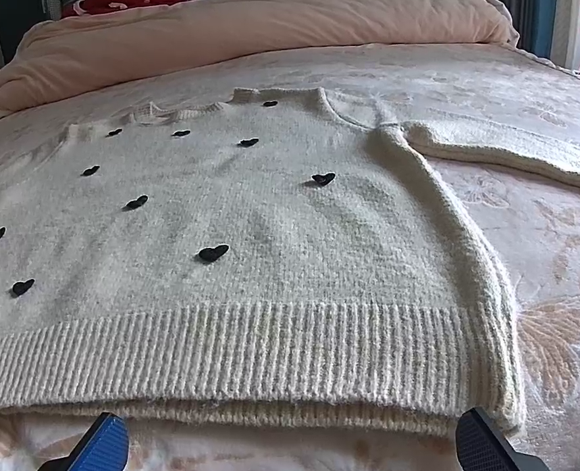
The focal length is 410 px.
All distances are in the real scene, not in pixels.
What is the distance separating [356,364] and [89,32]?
1.20 m

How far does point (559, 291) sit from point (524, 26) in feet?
6.81

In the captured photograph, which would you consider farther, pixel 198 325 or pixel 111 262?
pixel 111 262

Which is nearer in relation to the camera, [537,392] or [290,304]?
[537,392]

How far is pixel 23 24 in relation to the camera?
158.7 centimetres

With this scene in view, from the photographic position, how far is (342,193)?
0.36 m

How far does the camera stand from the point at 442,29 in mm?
1258

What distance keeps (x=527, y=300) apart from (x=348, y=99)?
44.9cm

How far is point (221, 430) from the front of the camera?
188 mm

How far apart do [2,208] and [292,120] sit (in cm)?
38.5

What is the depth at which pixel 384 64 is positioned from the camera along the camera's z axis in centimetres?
86.4

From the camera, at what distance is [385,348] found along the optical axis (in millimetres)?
213

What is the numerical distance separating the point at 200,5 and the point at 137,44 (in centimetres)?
23.2

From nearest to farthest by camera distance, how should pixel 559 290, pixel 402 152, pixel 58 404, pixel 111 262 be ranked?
pixel 58 404 → pixel 559 290 → pixel 111 262 → pixel 402 152

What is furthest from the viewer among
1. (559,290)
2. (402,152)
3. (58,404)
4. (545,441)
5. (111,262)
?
(402,152)

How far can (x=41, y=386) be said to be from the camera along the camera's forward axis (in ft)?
0.66

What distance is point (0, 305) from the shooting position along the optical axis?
0.26 metres

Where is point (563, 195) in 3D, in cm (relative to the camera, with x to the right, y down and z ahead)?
(28.1, -5.4, 35.6)

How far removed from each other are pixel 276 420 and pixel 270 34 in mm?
1099

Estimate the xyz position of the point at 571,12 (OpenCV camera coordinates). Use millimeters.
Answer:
(1352, -1178, 1443)

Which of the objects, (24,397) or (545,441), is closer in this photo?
(545,441)

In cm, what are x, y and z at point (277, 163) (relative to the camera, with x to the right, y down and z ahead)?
(-1.3, -7.4, 41.7)

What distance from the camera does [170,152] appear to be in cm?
47.1
